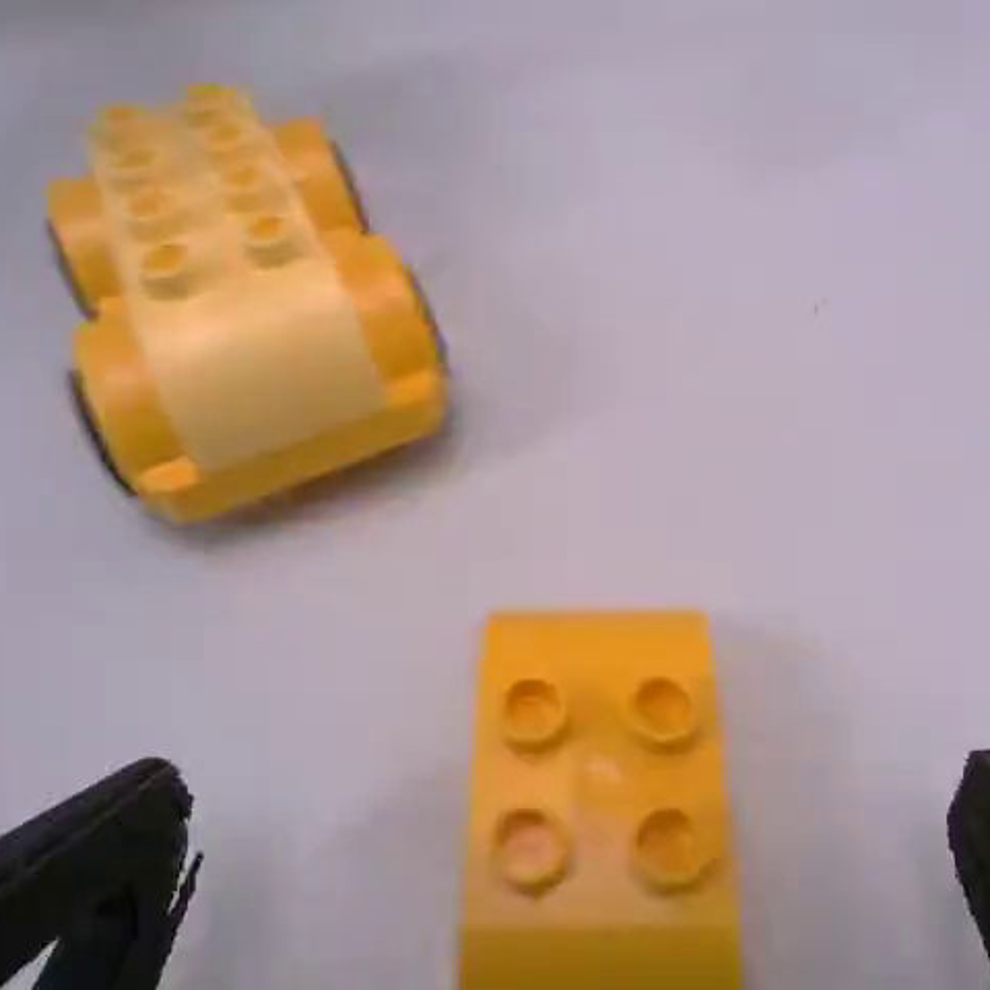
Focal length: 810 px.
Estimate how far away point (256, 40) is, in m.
0.27
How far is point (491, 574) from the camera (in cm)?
14.0
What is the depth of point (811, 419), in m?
0.16
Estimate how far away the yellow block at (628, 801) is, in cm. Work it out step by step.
Actual size ≈ 3.0 cm
Edge pixels: (471, 801), (724, 801)
Size in the image = 724 - 471 = 253 px
Distance = focal length · actual size / size in the image = 810 · 3.0 / 253 = 9.6 cm
